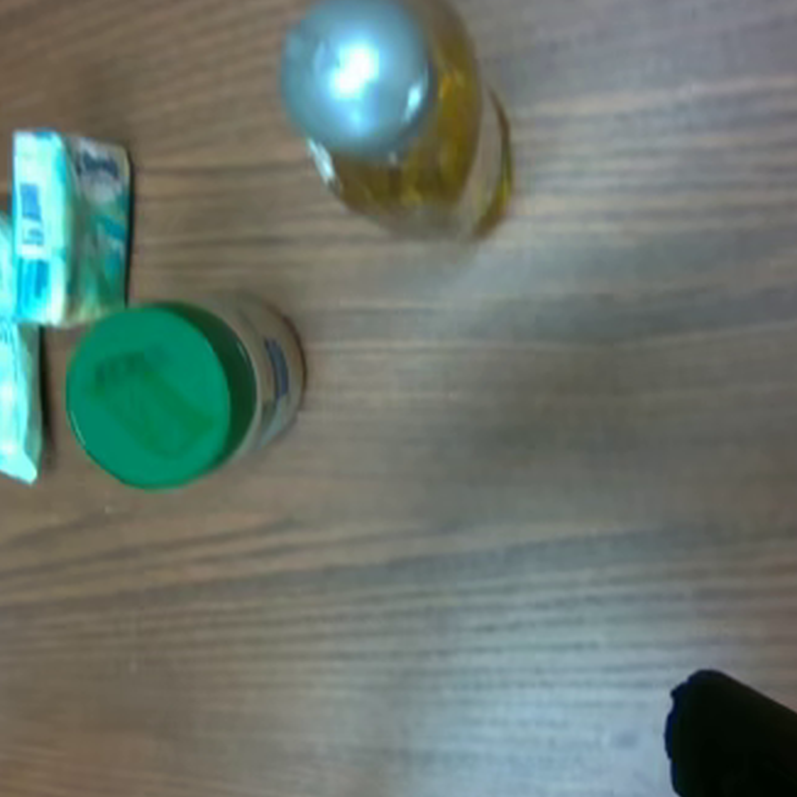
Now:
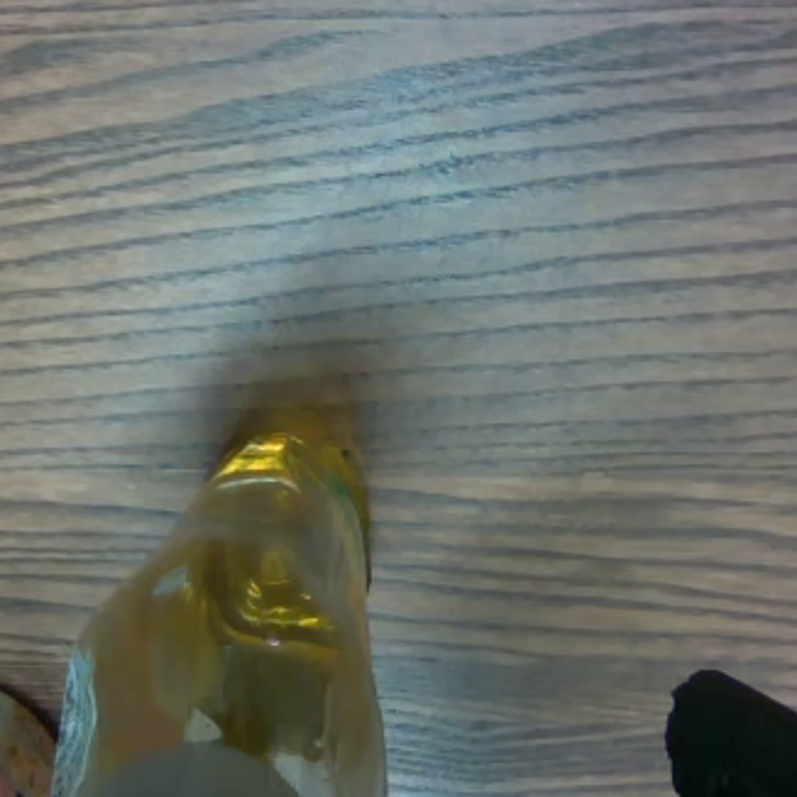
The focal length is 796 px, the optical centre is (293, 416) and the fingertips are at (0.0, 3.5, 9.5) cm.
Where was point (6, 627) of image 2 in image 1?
[259, 258]
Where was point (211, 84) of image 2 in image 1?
out of view
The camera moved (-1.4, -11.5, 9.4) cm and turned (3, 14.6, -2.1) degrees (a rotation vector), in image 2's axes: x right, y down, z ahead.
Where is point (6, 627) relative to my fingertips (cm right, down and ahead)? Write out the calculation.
Match in image 1: (259, 258)
Lens distortion: small
Without the rotation = (259, 258) rotated by (-3, -14.6, 2.1) degrees = (56, 290)
Shift in y = 290 − 627 = -337 px
Pixels from centre = 290 − 416 = -126 px
Depth = (focal length × move down − pixels from centre × move ahead) / shift = (796 × (-11.5) − (-126) × 9.4) / (-337) = (-9154 − (-1184.4)) / (-337) = -7969.6 / (-337) = 23.6 cm
Right of the camera = (x − centre x) × depth / focal length = (6 − 293) × 23.6 / 796 = -8.5 cm
Down from the camera = (y − centre y) × depth / focal length = (627 − 416) × 23.6 / 796 = 6.3 cm
From the fingertips = (right, down, depth) − fingertips = (-8.5, 6.3, 23.6) − (0.0, 3.5, 9.5) = (-8.5, 2.8, 14.1) cm
Between the fingers? no
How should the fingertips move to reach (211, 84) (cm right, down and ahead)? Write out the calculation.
Match in image 1: out of view, so can't triangulate
Depth by eye ≈ 21.3 cm
Right of the camera = (x − centre x) × depth / focal length = (211 − 293) × 21.3 / 796 = -2.2 cm
Down from the camera = (y − centre y) × depth / focal length = (84 − 416) × 21.3 / 796 = -8.9 cm
From the fingertips = (right, down, depth) − fingertips = (-2.2, -8.9, 21.3) − (0.0, 3.5, 9.5) = (-2.2, -12.4, 11.8) cm
Between the fingers? no
